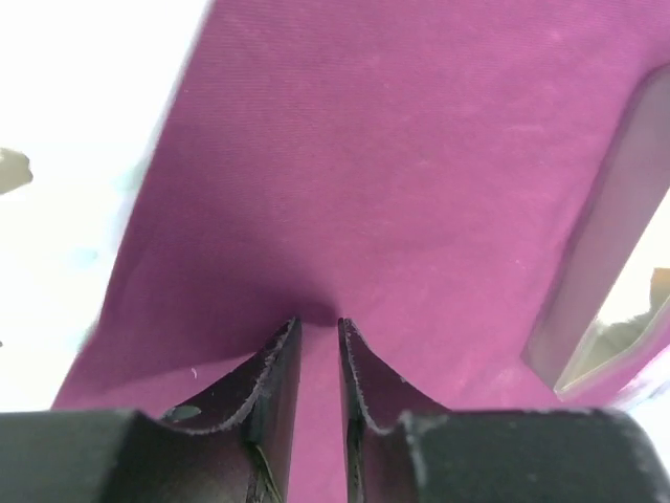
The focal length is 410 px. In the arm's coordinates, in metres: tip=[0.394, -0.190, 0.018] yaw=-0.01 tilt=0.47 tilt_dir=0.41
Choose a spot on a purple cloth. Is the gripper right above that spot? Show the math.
Purple cloth: pixel (378, 162)
Where the gripper would land: (315, 315)
Gap right in the picture ~ 0.022 m
Gap up in the picture ~ 0.056 m
Picture right, in the arm's axes = (cos(yaw), sin(yaw)) = (cos(-0.01), sin(-0.01)) = (1.000, -0.010)
Picture up, in the arm's axes = (-sin(yaw), cos(yaw)) = (0.010, 1.000)
Move = gap right * picture right + gap up * picture up = 0.022 * (1.000, -0.010) + 0.056 * (0.010, 1.000) = (0.023, 0.056) m
New position = tip + move = (0.394, -0.190) + (0.023, 0.056) = (0.417, -0.134) m
Length of the move = sqrt(0.023**2 + 0.056**2) = 0.061 m
Lined up (within 0.02 m)? 0.061 >= 0.02, so no
